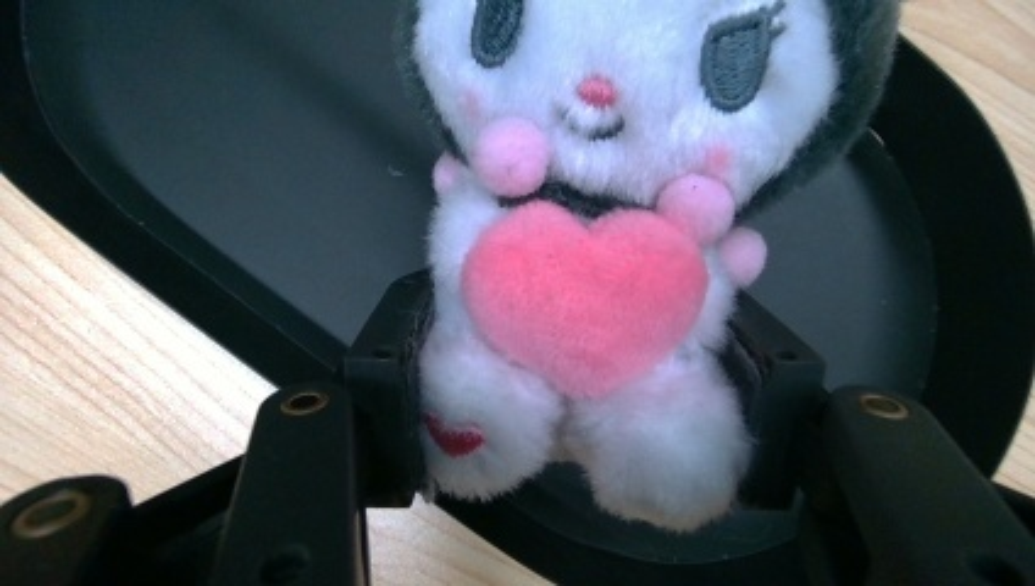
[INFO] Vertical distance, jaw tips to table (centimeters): 4.3
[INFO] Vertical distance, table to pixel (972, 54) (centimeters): 0.0
